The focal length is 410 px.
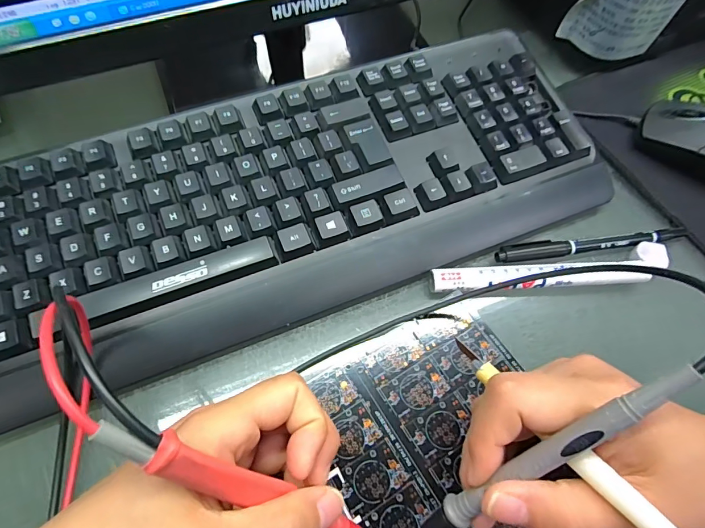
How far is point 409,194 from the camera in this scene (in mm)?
272

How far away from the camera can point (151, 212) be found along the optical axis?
0.247 metres

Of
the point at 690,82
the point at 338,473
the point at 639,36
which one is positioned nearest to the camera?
the point at 338,473

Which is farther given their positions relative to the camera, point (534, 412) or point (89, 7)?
point (89, 7)

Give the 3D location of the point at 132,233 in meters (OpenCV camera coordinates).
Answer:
(-0.132, -0.019, 0.241)

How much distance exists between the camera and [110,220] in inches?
9.63

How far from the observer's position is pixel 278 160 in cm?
26.8

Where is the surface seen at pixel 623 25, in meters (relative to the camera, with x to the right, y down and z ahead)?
(0.214, -0.189, 0.338)

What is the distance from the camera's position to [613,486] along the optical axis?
160 mm

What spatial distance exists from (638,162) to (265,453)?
13.52 inches

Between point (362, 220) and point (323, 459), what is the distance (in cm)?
14.0

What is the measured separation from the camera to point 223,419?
162 mm

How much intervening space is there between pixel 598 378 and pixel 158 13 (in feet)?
1.031

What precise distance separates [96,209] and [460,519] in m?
0.256

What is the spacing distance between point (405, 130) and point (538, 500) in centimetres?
22.7

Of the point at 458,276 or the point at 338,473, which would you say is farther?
the point at 458,276

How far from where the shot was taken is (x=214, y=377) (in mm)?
241

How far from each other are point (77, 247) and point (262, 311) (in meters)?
0.114

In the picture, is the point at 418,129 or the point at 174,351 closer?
the point at 174,351

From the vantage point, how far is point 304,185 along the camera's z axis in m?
0.265

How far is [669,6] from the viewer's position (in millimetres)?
330

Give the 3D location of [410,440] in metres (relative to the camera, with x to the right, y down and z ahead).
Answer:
(0.031, 0.096, 0.227)

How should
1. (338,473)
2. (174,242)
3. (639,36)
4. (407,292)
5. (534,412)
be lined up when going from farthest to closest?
(639,36) > (407,292) > (174,242) > (338,473) > (534,412)
